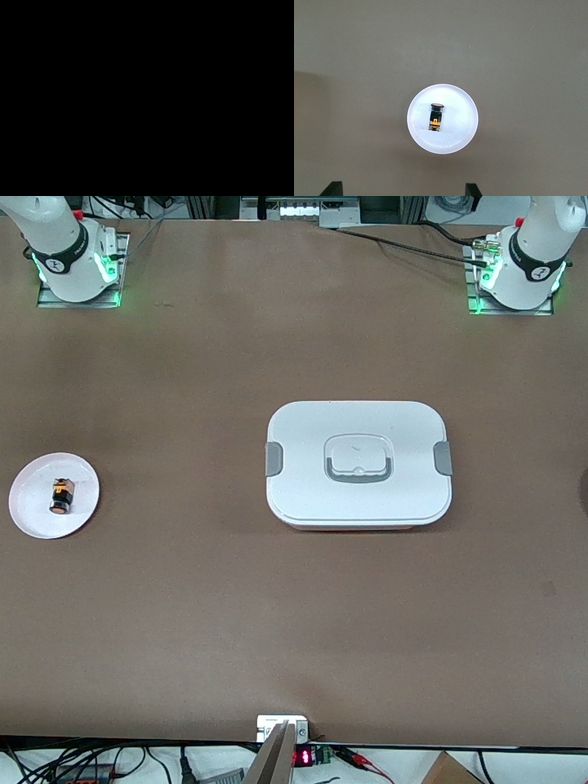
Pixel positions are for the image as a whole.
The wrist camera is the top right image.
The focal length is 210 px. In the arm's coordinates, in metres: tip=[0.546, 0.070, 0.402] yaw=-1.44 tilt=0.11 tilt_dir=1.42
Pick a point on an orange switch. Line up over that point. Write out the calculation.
Orange switch: pixel (435, 116)
Going straight down, the gripper lands at: (429, 122)
Error right in the picture ≈ 0.013 m
Error up in the picture ≈ 0.016 m
Picture right, in the arm's axes = (cos(yaw), sin(yaw)) = (cos(-1.44), sin(-1.44)) = (0.130, -0.991)
Picture up, in the arm's axes = (-sin(yaw), cos(yaw)) = (0.991, 0.130)
Move = error right * picture right + error up * picture up = 0.013 * (0.130, -0.991) + 0.016 * (0.991, 0.130) = (0.018, -0.011) m
New position = tip + move = (0.546, 0.070) + (0.018, -0.011) = (0.564, 0.059) m
Length of the move = sqrt(0.018^2 + (-0.011)^2) = 0.021 m
Lined up to begin with (within 0.02 m)? 0.021 >= 0.02, so no
